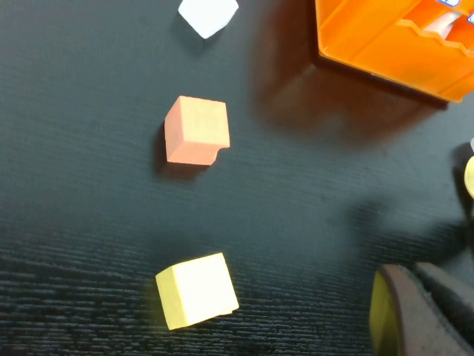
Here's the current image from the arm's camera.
### Need depth of the yellow block at (196, 290) from the camera.
(A) 578 mm
(B) 282 mm
(C) 1184 mm
(D) 138 mm
(B) 282 mm

### Estimate the yellow block at (196, 290)'s real width, not how big it looks in the image.
(A) 100 mm
(B) 49 mm
(C) 426 mm
(D) 207 mm
(B) 49 mm

### width of the orange-red block at (196, 130)?
(A) 52 mm
(B) 34 mm
(A) 52 mm

### Measure the straight-line distance from the yellow block at (196, 290) to the orange-red block at (196, 130).
(A) 113 mm
(B) 60 mm
(A) 113 mm

